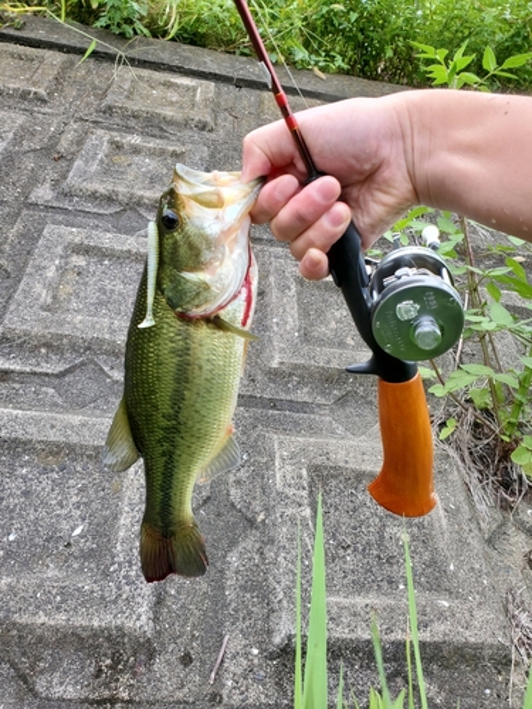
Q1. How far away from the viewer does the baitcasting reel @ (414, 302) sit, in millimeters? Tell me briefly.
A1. The z-distance from the camera to the baitcasting reel @ (414, 302) is 575 millimeters.

